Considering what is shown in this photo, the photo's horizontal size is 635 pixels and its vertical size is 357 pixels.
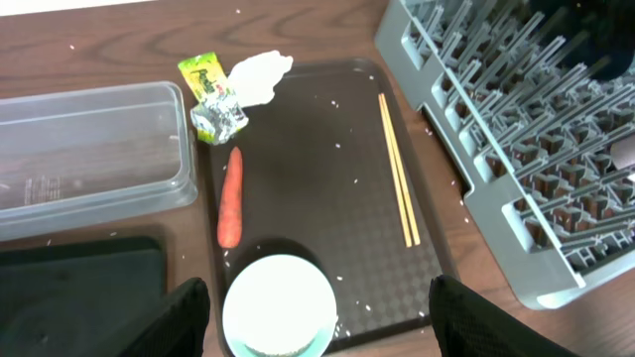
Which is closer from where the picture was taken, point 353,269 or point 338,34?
point 353,269

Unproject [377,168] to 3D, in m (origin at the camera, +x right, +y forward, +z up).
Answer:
(0.083, 0.467, 0.016)

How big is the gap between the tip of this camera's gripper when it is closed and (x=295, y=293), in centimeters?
29.2

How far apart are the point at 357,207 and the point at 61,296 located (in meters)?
0.368

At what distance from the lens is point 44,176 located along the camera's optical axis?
41.0 centimetres

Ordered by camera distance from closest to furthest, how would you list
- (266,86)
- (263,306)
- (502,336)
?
(502,336) < (263,306) < (266,86)

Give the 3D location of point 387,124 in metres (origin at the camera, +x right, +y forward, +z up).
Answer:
(0.103, 0.495, 0.084)

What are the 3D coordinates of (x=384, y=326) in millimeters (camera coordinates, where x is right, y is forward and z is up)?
(78, 389, -179)

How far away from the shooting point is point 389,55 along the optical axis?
20.79 inches

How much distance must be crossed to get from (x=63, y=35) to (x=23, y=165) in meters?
0.222

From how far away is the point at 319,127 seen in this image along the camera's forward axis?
0.481 m

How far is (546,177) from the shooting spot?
0.480 m

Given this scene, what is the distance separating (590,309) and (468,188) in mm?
221

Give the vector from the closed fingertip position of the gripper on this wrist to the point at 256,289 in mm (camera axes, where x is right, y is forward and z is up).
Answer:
(-71, 270, -91)

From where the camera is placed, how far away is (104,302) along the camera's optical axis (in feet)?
1.197

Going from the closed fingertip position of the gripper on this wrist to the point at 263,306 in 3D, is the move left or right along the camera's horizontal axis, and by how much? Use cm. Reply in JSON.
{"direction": "left", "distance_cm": 6.4}

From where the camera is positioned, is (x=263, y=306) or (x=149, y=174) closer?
(x=263, y=306)

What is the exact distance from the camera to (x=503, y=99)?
534mm

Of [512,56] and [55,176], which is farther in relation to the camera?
[512,56]

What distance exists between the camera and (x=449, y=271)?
42.2 cm

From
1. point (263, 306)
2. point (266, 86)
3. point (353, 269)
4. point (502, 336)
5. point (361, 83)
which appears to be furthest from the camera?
point (361, 83)

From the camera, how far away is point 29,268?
0.370 m

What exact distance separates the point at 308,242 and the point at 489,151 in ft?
0.847

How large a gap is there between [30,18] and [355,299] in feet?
2.118

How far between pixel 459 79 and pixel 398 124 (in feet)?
0.370

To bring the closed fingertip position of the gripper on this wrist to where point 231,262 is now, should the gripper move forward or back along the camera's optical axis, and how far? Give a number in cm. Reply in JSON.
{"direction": "forward", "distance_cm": 30.3}

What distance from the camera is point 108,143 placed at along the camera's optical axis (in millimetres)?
435
